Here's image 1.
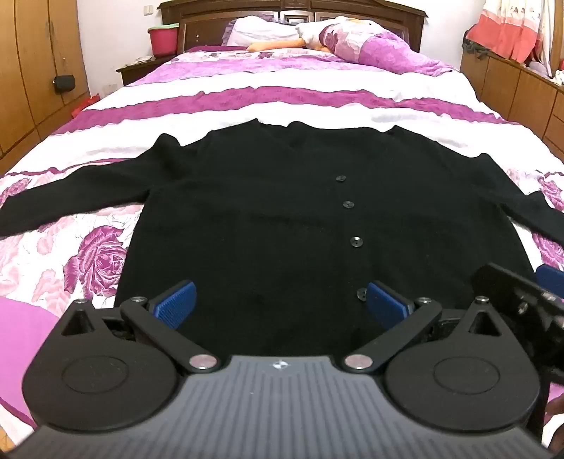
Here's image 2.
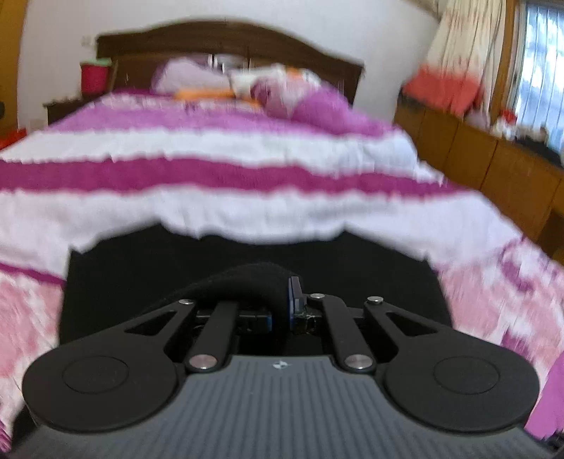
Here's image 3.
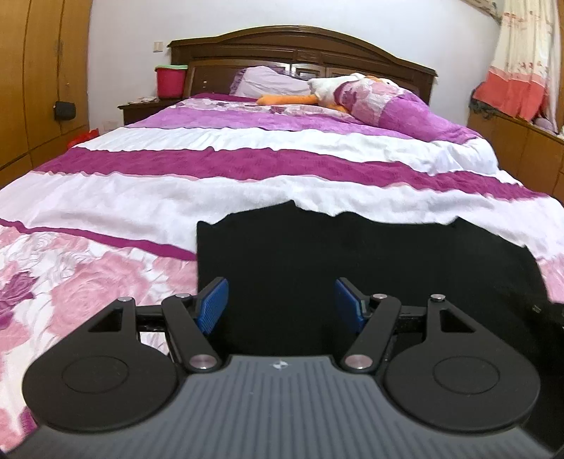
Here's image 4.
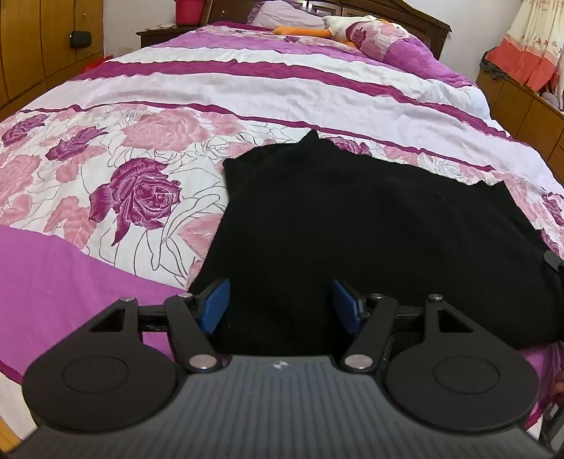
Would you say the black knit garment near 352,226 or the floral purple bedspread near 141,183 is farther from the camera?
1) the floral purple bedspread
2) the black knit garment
1) the floral purple bedspread

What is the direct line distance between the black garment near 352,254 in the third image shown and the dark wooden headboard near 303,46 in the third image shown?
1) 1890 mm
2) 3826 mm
1) 1890 mm

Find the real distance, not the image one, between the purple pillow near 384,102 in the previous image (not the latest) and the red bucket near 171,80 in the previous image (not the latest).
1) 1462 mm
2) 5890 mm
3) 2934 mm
1) 1462 mm

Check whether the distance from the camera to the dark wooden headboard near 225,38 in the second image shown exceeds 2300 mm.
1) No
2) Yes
1) No

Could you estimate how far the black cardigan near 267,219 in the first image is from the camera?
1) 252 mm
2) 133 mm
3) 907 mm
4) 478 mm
1) 252 mm

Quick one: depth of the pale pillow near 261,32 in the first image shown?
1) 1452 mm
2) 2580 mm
1) 1452 mm

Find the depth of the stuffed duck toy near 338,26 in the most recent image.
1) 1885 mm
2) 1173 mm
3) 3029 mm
2) 1173 mm

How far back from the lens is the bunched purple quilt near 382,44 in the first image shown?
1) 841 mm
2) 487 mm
1) 841 mm

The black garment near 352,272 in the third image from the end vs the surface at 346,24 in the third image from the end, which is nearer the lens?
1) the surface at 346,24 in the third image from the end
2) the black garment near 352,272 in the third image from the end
2) the black garment near 352,272 in the third image from the end

